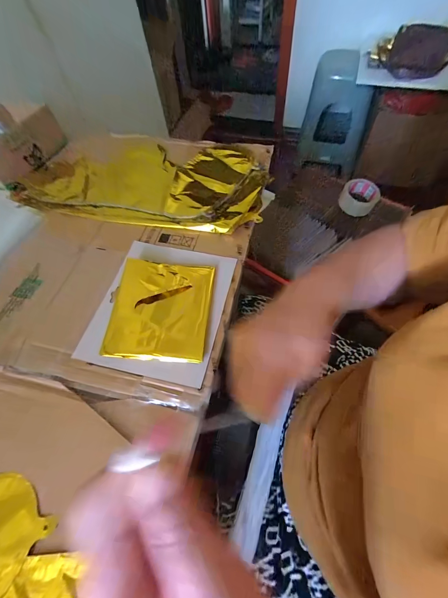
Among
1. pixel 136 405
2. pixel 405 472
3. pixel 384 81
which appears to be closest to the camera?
pixel 405 472

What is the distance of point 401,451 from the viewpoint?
0.554ft

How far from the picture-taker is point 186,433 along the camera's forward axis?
261 mm

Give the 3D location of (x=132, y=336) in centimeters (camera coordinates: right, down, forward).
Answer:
(-11.2, 4.6, 31.4)

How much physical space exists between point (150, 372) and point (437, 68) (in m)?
2.266

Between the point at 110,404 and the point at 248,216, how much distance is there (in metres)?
0.328

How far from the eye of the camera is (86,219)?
44.4cm

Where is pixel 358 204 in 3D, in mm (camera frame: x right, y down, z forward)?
(383, -267, 728)

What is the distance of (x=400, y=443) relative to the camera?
0.172 meters

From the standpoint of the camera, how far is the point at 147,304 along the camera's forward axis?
1.091 ft

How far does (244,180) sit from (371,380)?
0.395 metres

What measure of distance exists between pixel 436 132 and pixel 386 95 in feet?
1.037

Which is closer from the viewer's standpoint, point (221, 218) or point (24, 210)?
point (221, 218)

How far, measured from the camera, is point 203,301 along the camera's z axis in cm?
34.0

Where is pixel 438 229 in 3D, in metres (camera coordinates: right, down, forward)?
(0.206, -0.067, 0.241)

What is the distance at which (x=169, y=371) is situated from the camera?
300mm

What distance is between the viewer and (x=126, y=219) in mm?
440

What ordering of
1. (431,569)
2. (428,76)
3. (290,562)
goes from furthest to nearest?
1. (428,76)
2. (290,562)
3. (431,569)

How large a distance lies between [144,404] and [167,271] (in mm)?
176

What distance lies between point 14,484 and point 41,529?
0.173 ft

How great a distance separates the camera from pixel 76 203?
1.552 ft

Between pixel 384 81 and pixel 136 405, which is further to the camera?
pixel 384 81
